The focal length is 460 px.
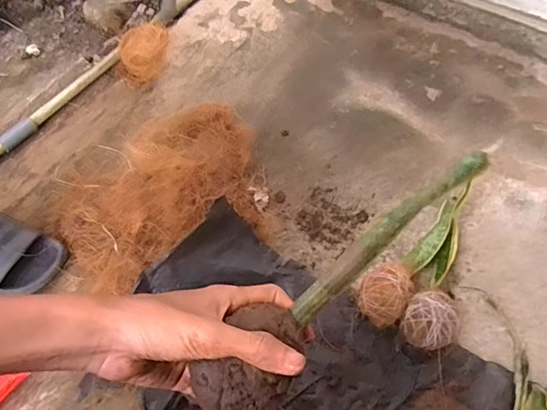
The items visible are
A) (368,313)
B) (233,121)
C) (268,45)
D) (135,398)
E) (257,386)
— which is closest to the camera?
(257,386)

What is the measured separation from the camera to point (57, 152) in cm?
80.2

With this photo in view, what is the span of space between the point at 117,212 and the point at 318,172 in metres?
0.360

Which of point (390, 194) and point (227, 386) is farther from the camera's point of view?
point (390, 194)

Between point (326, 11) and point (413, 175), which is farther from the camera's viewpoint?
point (326, 11)

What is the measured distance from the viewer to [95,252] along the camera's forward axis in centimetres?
68.5

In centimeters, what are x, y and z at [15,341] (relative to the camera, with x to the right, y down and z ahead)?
(-14.3, 7.6, 24.2)

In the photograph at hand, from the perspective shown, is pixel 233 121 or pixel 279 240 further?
pixel 233 121

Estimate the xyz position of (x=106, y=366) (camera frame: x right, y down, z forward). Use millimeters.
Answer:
(-100, 97, 266)

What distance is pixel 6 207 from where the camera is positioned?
731mm

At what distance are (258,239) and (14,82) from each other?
622 millimetres

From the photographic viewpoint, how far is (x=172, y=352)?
25.2 centimetres

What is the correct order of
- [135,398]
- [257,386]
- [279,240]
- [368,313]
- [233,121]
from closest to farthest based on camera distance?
[257,386]
[135,398]
[368,313]
[279,240]
[233,121]

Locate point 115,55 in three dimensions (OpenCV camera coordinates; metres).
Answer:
(-0.328, -0.310, 0.923)

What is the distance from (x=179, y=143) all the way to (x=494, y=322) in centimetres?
55.0

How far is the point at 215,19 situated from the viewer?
106.4 centimetres

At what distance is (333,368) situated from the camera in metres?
0.644

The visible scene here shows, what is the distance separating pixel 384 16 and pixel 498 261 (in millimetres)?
634

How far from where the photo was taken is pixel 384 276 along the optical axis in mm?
673

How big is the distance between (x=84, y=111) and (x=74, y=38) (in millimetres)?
248

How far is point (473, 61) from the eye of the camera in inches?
41.75

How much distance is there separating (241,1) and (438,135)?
556 millimetres

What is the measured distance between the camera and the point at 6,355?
24.1cm
